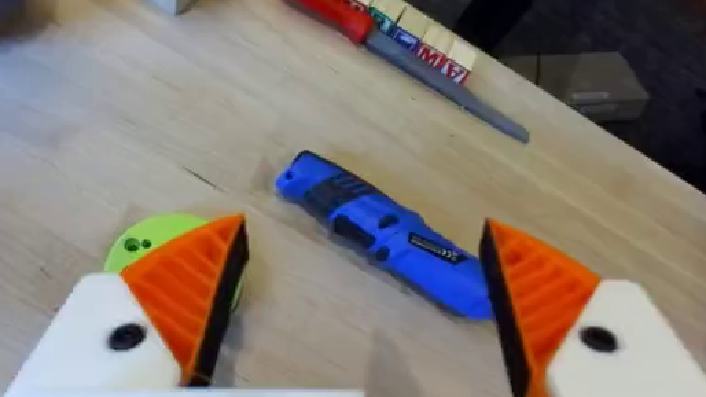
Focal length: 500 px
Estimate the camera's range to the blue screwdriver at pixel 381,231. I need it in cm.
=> Approximately 38.4 cm.
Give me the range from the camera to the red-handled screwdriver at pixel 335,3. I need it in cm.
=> 49.2 cm.
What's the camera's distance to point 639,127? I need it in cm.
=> Approximately 211.9 cm.
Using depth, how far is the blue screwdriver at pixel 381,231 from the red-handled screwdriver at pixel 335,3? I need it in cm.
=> Around 24.4 cm, point to point.
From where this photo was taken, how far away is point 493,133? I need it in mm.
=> 528 mm, roughly.
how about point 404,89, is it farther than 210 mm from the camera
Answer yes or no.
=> Yes.
